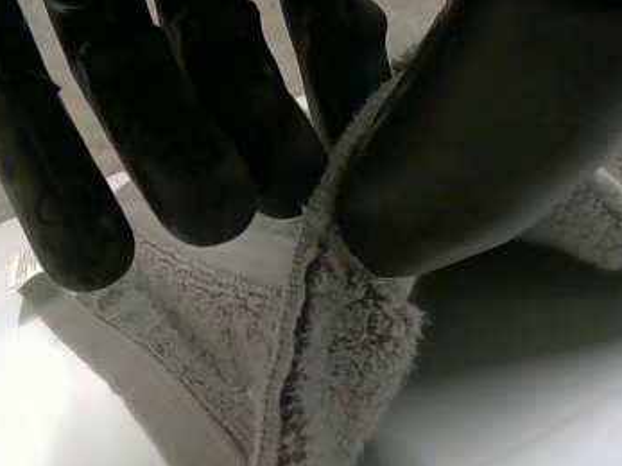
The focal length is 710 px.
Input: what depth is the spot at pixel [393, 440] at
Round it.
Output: 19 cm
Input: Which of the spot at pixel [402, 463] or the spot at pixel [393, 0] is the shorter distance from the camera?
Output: the spot at pixel [402, 463]
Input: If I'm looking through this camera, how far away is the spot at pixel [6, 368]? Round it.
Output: 32 cm
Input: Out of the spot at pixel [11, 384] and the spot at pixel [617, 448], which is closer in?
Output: the spot at pixel [617, 448]
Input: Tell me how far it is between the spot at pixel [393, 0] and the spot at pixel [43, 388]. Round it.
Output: 55 cm
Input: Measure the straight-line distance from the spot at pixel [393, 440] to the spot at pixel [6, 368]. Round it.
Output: 21 cm
